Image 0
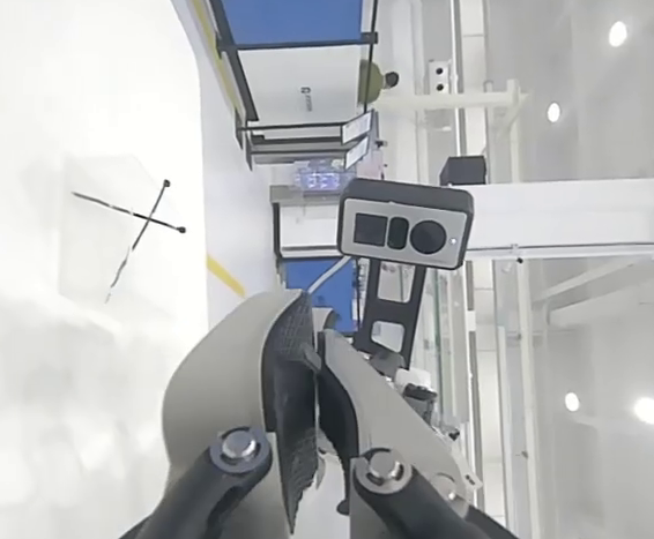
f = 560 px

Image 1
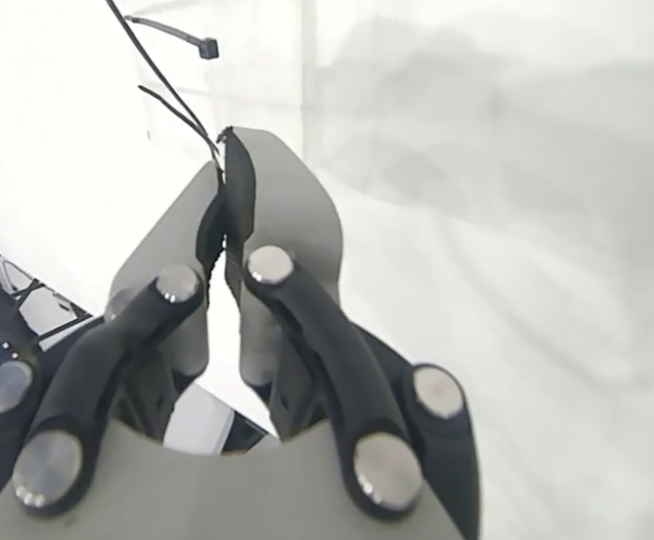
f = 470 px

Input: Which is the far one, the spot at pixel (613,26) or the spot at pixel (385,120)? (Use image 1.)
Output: The spot at pixel (385,120).
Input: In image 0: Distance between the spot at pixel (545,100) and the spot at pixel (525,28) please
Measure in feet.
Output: 2.6 ft.
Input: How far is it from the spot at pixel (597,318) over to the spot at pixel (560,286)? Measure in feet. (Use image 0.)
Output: 1.8 ft.
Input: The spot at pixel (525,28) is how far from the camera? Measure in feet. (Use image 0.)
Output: 17.2 ft.
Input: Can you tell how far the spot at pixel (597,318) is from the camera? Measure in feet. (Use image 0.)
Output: 14.4 ft.
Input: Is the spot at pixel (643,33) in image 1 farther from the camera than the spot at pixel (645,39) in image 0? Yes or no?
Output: No.
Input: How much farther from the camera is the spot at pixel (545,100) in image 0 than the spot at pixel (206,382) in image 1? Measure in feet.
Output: 15.3 ft.
